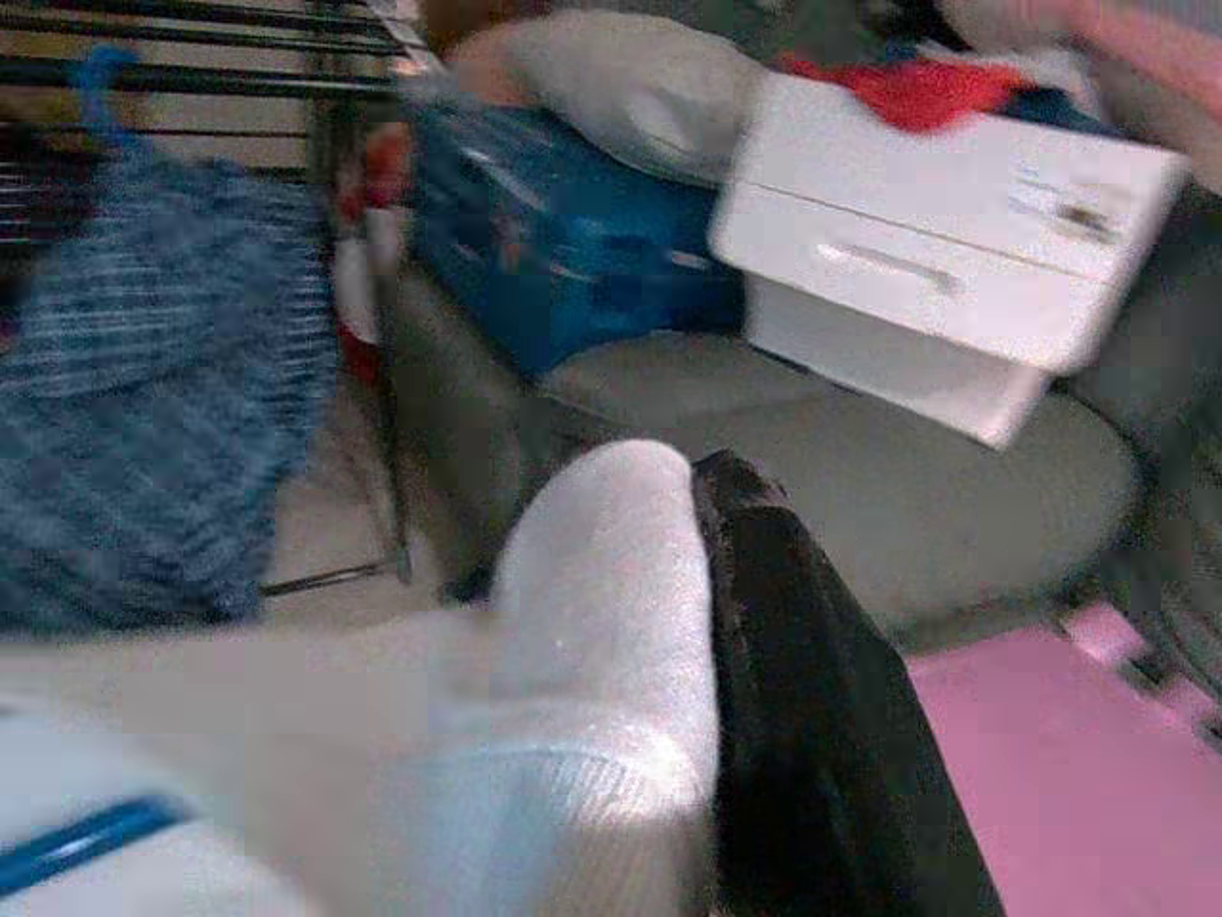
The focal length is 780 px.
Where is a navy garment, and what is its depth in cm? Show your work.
Location: (167, 373)
Endpoints: (168, 159), (168, 623)
Apparent size = 623 − 159 = 464 px
Actual size ≈ 34.0 cm
Distance = focal length × actual size / apparent size = 780 × 34.0 / 464 = 57.2 cm
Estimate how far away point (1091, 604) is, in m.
0.77
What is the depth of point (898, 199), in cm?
68.6
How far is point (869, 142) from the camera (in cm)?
69.8
